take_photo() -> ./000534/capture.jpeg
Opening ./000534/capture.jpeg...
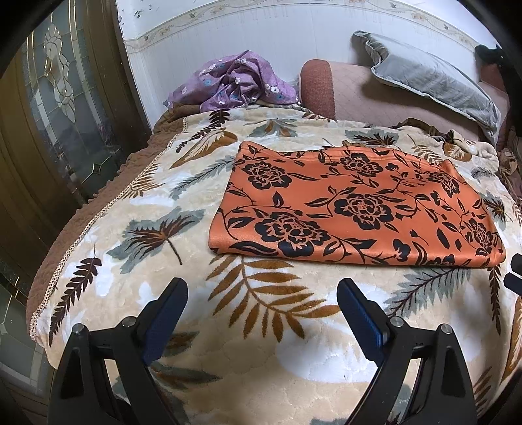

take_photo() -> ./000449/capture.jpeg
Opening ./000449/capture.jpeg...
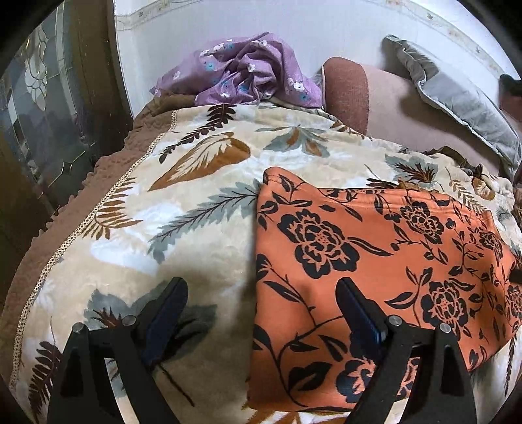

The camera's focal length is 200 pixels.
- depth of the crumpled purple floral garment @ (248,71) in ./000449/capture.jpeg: 343 millimeters.
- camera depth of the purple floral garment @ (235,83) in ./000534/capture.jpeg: 490 millimeters.
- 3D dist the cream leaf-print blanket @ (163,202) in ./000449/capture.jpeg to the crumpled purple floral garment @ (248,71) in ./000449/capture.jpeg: 333 millimeters.
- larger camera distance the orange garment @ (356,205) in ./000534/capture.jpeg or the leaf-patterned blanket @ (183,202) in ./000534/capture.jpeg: The leaf-patterned blanket.
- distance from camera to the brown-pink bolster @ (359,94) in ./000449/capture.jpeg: 369 millimeters.
